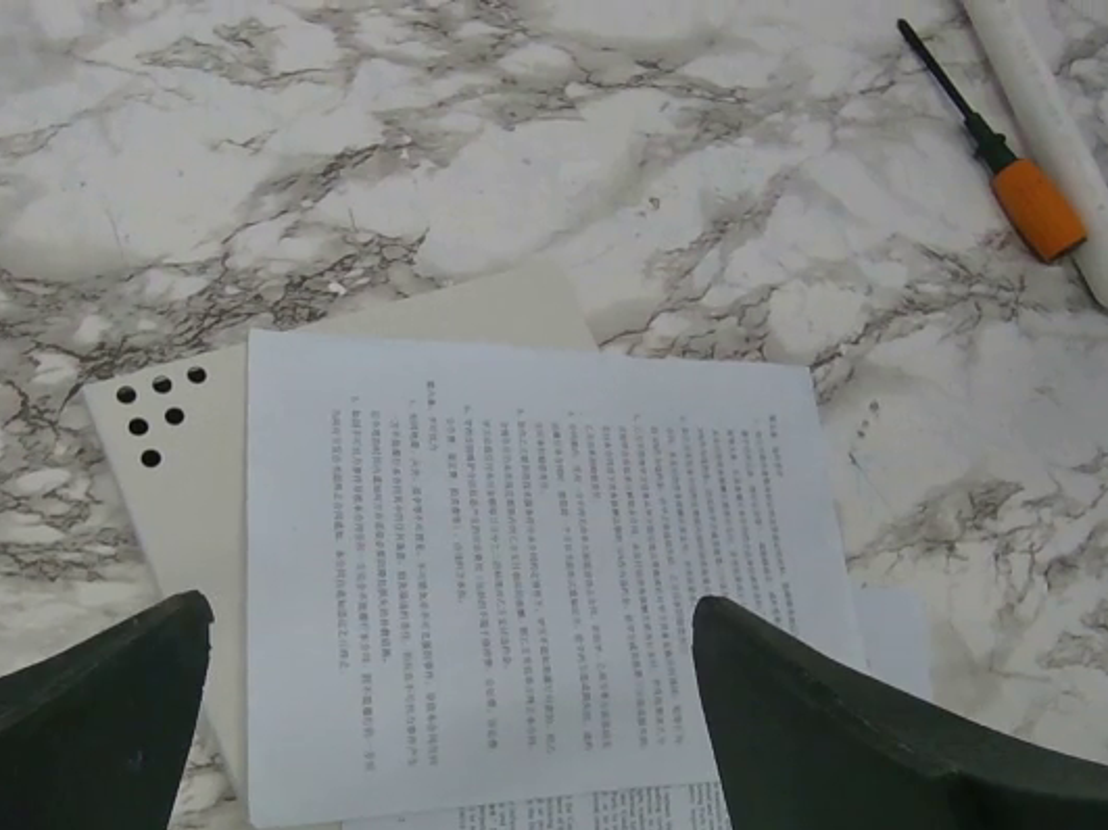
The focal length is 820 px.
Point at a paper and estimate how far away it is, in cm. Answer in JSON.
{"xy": [491, 530], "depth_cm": 37.5}
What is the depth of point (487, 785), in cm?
34.3
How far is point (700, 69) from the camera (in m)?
0.483
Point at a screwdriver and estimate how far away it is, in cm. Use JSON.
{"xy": [1029, 197], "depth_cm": 49.4}
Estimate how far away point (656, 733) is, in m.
0.371
